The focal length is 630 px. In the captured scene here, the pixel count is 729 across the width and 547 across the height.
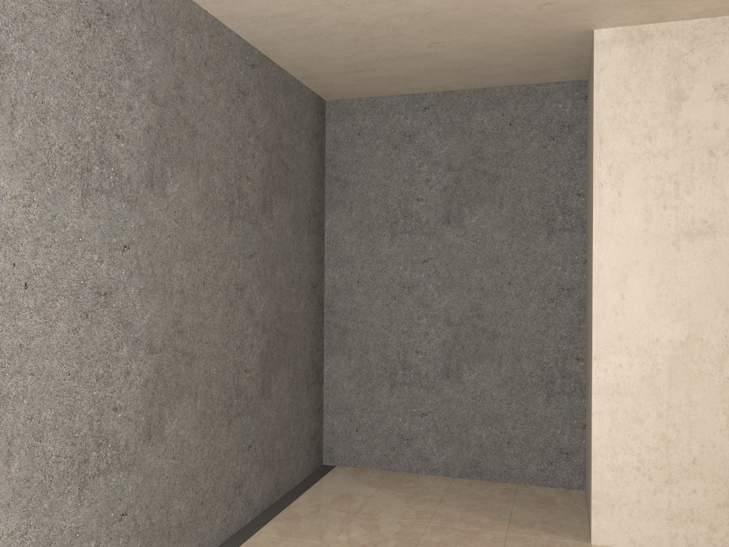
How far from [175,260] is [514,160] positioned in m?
2.26

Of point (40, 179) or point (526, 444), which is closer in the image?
point (40, 179)

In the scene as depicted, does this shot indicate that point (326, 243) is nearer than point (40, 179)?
No

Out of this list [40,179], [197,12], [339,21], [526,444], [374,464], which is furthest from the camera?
[374,464]

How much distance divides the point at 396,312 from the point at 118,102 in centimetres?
235

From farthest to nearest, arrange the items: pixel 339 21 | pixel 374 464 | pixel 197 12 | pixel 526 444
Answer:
1. pixel 374 464
2. pixel 526 444
3. pixel 339 21
4. pixel 197 12

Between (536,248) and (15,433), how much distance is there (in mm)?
2998

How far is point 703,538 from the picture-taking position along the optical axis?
2915 millimetres

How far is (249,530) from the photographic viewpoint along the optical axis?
126 inches

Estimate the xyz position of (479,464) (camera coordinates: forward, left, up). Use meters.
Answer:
(4.01, -0.73, -1.22)

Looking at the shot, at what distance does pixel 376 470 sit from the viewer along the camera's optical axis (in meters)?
4.20

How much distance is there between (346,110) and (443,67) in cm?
88

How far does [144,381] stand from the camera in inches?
97.4

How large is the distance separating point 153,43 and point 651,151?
2278 millimetres

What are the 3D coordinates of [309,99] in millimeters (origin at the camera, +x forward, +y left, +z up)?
(4063, 355, 1120)

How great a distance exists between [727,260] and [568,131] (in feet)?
4.37

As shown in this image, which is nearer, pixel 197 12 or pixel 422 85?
pixel 197 12

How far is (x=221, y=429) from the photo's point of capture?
3.03 metres

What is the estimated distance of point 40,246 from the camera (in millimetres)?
1977

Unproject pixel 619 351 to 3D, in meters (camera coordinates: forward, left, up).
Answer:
(3.03, -1.22, -0.37)

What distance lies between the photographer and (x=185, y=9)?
2.73 metres

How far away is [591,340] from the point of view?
310 centimetres

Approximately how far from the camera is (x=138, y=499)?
2441 mm
